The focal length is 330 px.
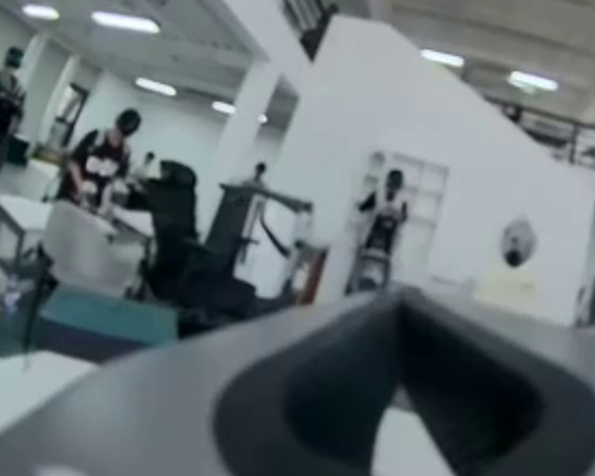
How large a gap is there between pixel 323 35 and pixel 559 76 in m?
6.78

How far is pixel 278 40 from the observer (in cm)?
300.2

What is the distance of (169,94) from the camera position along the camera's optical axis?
20.335ft

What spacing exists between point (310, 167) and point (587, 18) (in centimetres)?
624.7

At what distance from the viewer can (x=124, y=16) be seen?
10.191 ft

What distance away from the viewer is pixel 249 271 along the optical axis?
9.124 feet

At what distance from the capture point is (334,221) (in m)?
3.75

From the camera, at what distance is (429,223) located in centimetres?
343.5

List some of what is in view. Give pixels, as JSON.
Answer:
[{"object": "lid", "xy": [102, 323]}]

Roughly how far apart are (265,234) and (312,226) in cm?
115.4

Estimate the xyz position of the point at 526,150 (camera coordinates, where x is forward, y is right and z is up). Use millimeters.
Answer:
(3120, 2672, 908)

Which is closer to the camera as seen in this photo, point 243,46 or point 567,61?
point 243,46

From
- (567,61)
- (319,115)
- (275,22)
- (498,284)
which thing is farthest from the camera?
(567,61)

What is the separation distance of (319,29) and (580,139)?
16.514 feet

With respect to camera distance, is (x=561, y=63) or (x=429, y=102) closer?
(x=429, y=102)

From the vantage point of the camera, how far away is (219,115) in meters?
6.02

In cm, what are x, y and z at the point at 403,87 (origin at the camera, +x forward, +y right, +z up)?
(352.3, 124.5, 180.6)

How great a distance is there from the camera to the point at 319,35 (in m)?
3.92
